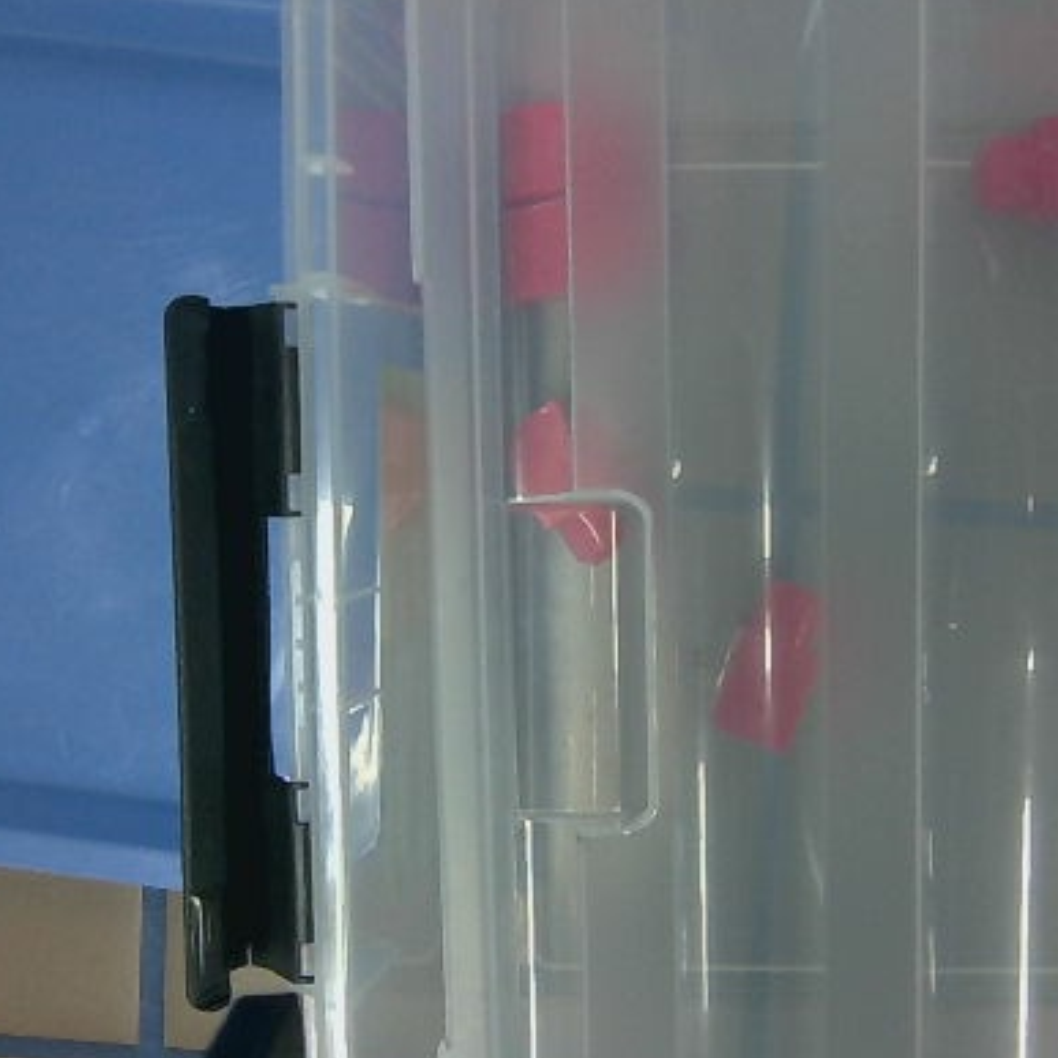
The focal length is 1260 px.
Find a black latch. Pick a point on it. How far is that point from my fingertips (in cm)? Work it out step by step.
Where the fingertips would meet: pixel (682, 1013), depth ≈ 16.0 cm
Black latch: pixel (228, 356), depth ≈ 31.2 cm
Ahead = object depth - fingertip depth = 31.2 - 16.0 = 15.2 cm
Right of the fingertips ≈ -10.1 cm
Down from the fingertips ≈ -10.7 cm
Distance = √(ahead² + right² + down²) = √(15.2² + (-10.1)² + (-10.7)²) = 21.2 cm
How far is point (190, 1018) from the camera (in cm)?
50.5
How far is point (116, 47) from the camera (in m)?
0.466
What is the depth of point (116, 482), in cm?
48.4
